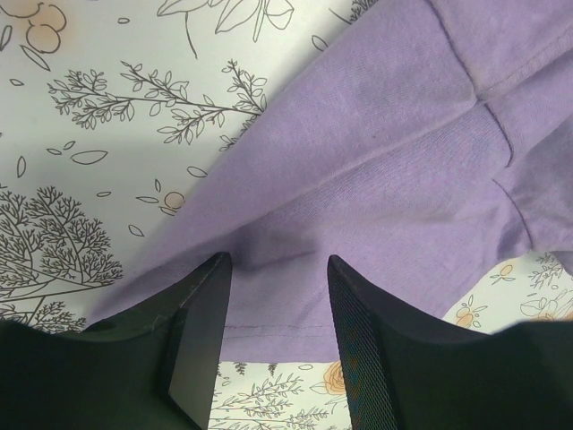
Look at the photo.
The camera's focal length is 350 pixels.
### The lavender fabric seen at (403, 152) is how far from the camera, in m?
About 0.139 meters

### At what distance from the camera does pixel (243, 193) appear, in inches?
About 5.1 inches

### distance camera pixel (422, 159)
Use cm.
About 14.2 centimeters

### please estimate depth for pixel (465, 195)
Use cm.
About 16.1 centimeters

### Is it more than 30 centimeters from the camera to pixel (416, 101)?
No

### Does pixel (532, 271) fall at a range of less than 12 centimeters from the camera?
No

